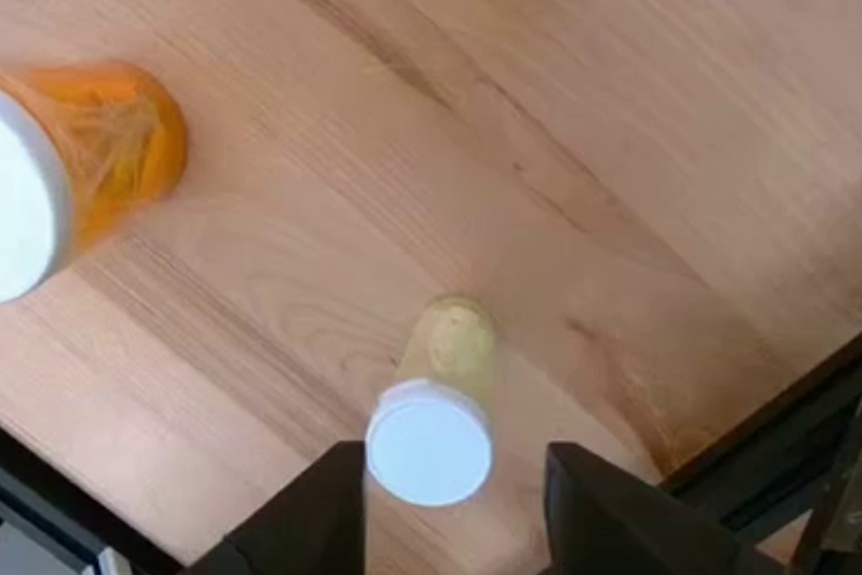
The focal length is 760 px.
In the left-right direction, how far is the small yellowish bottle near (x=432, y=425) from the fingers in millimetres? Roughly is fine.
Left 3 millimetres
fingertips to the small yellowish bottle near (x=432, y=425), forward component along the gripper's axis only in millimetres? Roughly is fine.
Around 39 millimetres
